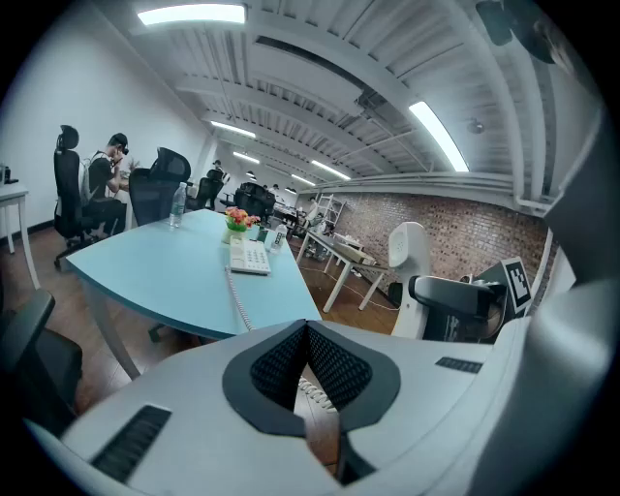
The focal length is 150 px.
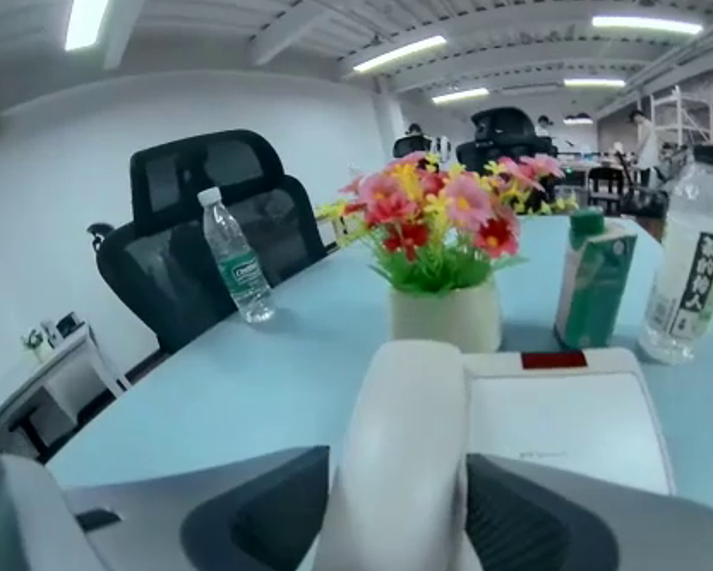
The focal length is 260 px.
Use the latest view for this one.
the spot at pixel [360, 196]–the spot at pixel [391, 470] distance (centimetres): 16
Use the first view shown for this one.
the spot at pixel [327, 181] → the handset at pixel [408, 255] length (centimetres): 557
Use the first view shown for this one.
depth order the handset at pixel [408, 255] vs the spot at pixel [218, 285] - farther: spot at pixel [218, 285]
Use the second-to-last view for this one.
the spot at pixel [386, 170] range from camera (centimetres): 304
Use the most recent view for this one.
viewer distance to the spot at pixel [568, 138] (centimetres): 342
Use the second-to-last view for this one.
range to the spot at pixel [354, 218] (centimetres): 442
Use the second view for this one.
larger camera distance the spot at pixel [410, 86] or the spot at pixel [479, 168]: spot at pixel [410, 86]
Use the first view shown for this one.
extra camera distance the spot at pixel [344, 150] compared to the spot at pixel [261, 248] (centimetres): 278
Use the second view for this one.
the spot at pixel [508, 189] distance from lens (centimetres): 14
